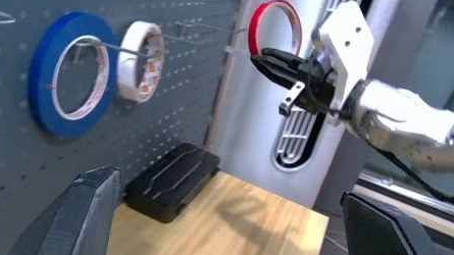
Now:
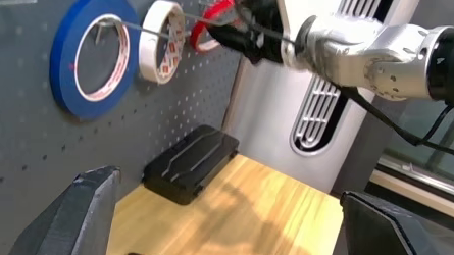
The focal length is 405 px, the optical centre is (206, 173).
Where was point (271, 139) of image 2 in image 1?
[253, 156]
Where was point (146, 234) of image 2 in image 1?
[128, 253]
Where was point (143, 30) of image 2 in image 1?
[121, 50]
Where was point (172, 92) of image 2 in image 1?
[152, 111]
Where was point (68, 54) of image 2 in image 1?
[47, 74]
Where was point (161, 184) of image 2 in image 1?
[143, 202]
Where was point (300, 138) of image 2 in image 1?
[281, 154]
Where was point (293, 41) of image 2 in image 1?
moved
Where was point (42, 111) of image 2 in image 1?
[21, 131]
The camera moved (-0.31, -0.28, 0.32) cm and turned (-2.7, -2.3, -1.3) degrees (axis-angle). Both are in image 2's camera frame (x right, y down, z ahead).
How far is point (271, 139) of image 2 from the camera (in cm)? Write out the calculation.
Same point in image 1: (253, 156)
Lens distortion: small
Corrected for the turn = (253, 156) rotated by (2.7, 2.3, 1.3) degrees = (270, 138)
Disparity in x = 270 - 271 = -1 px, too small to triangulate
Depth by eye ~ 107.6 cm
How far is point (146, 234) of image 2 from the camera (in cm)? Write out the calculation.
Same point in image 1: (128, 253)
Lens distortion: small
Corrected for the turn = (128, 253) rotated by (2.7, 2.3, 1.3) degrees = (144, 231)
Disparity in y = 231 - 234 = -3 px, too small to triangulate
Depth by eye ~ 51.3 cm
